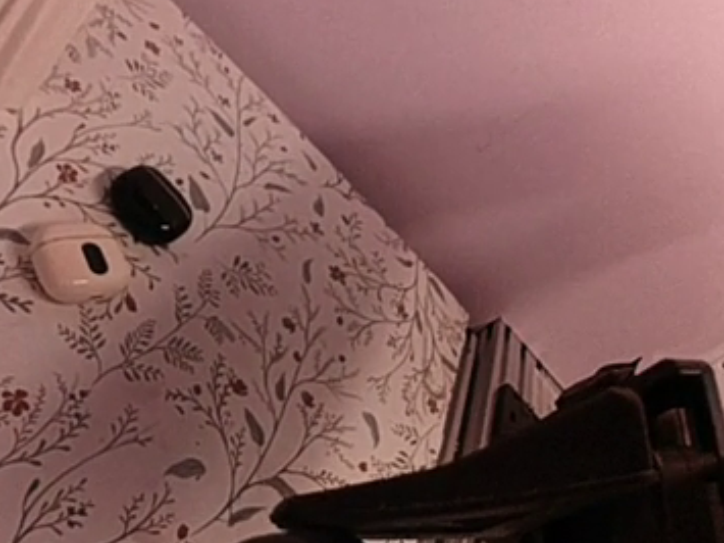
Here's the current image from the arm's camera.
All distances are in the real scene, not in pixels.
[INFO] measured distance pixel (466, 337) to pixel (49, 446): 18 in
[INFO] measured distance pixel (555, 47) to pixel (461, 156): 6 in
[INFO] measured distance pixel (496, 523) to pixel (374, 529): 1 in
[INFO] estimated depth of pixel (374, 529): 5 in
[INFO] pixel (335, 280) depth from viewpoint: 22 in
